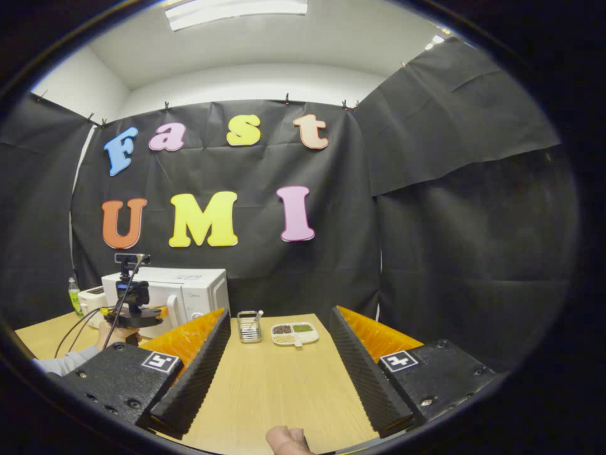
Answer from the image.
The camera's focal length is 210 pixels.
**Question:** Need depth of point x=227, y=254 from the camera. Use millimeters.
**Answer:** 888mm

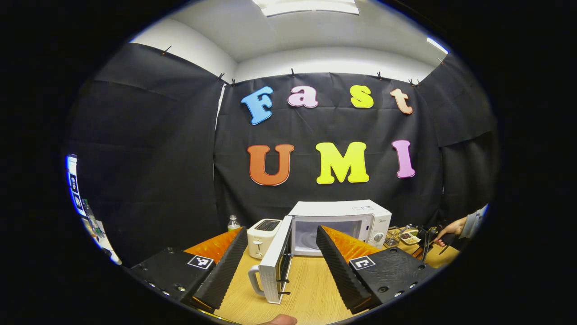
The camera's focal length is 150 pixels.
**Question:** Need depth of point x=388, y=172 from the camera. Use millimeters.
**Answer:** 772mm

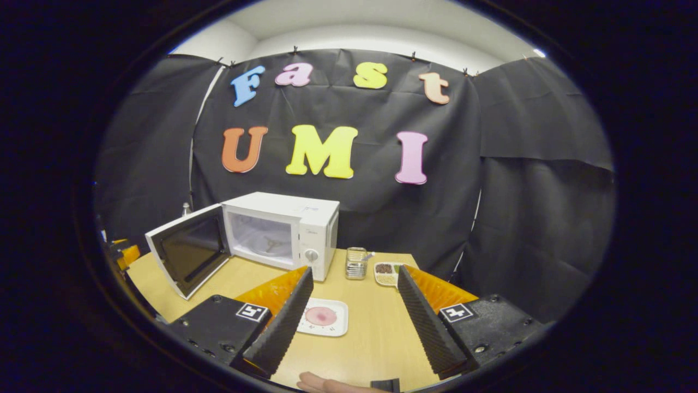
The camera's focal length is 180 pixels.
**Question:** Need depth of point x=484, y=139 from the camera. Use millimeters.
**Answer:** 725mm

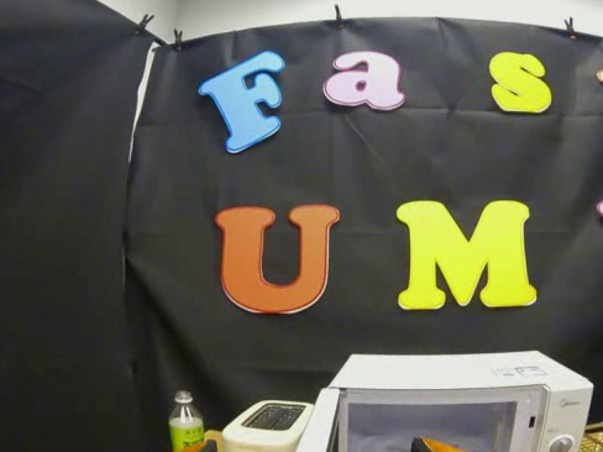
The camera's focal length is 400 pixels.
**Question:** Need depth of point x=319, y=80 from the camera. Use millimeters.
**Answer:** 1090mm

